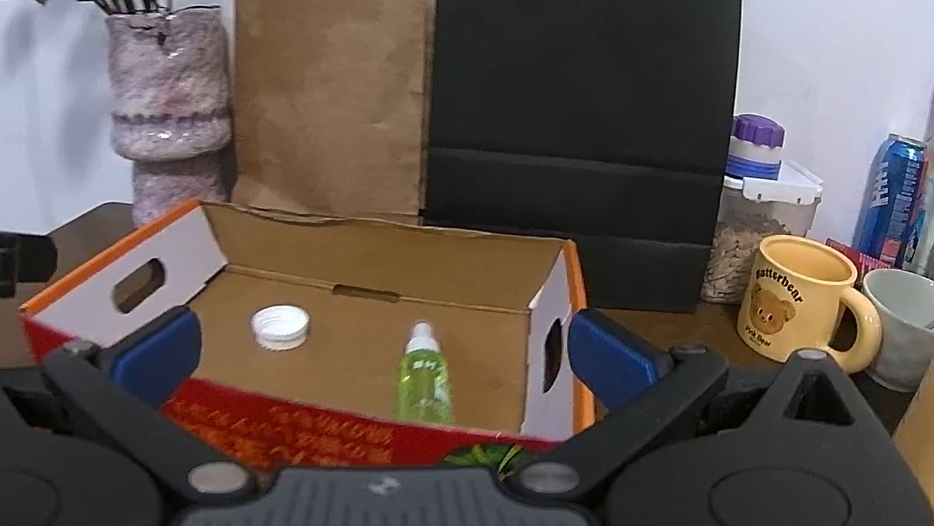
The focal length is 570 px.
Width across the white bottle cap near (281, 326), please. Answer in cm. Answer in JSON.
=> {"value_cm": 4.4}
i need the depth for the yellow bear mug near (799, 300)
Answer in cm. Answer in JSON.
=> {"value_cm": 34.3}
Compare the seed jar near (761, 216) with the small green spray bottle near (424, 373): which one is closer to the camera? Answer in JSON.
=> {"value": "small green spray bottle"}
